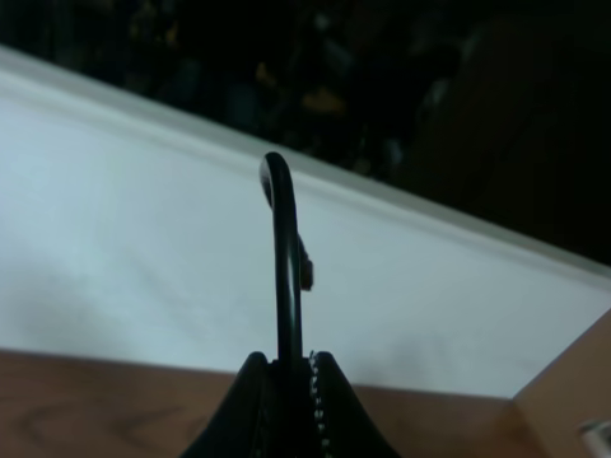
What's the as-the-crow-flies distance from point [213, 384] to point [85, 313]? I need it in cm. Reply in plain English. It comes to 22.8 centimetres.
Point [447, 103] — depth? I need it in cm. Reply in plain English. About 70.2 centimetres.
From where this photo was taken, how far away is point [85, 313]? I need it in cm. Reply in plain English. 53.2 centimetres or so.
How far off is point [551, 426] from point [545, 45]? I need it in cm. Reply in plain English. Just about 78.3 centimetres.
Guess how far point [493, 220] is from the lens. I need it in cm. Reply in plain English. Point [493, 220] sits about 84.5 centimetres away.
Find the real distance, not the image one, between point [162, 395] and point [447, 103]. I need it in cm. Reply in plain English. 64.5 centimetres or so.
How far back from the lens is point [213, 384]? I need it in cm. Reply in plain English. Somewhere near 64.8 centimetres.
